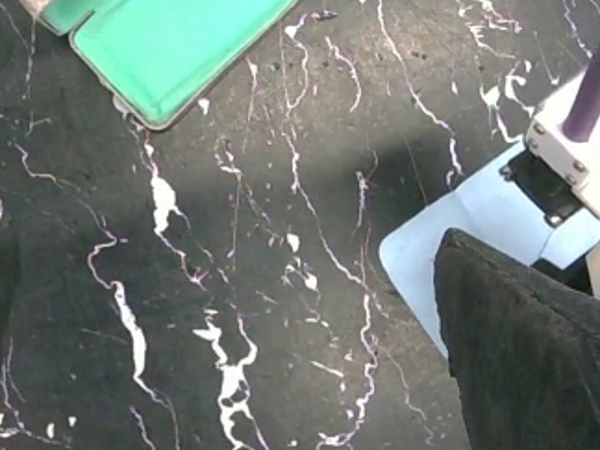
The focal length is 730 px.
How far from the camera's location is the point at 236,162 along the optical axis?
0.365 meters

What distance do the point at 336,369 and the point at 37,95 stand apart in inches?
8.05

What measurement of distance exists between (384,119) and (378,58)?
3.1 cm

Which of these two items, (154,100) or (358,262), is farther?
(358,262)

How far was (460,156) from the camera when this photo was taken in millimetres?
377

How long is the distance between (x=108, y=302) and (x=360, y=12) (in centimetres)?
19.5

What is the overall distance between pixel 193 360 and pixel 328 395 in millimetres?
71

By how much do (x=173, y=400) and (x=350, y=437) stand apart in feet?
0.301

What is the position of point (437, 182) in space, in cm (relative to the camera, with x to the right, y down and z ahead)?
(6.9, -2.2, 37.7)

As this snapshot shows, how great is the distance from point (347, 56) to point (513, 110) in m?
0.089

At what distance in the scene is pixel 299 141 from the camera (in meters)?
0.368

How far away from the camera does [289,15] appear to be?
1.184ft

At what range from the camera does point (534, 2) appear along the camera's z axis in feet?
1.227

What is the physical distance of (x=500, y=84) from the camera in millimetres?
376

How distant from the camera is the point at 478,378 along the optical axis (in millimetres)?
127

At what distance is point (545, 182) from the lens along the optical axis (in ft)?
0.758

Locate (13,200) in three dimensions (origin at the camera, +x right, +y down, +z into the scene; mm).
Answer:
(-144, -12, 355)

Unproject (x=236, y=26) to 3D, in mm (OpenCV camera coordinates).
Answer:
(-32, -99, 355)

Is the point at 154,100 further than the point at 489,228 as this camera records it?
No

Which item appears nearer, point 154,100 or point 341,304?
point 154,100

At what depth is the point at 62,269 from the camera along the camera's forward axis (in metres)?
0.361
